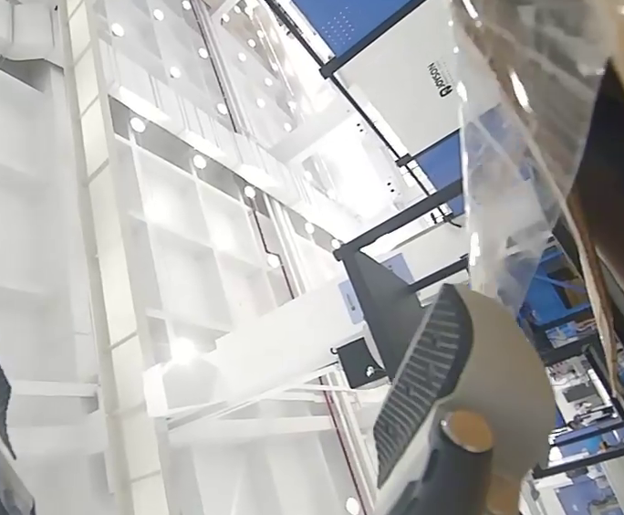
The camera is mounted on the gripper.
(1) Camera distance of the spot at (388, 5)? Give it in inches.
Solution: Somewhere near 99 in.
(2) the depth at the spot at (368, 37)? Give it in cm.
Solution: Depth: 262 cm.
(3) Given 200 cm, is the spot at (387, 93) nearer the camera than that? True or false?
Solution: False.
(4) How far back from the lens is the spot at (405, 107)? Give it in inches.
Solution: Depth: 122 in.
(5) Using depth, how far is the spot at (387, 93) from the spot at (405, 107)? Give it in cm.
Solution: Estimated: 21 cm.
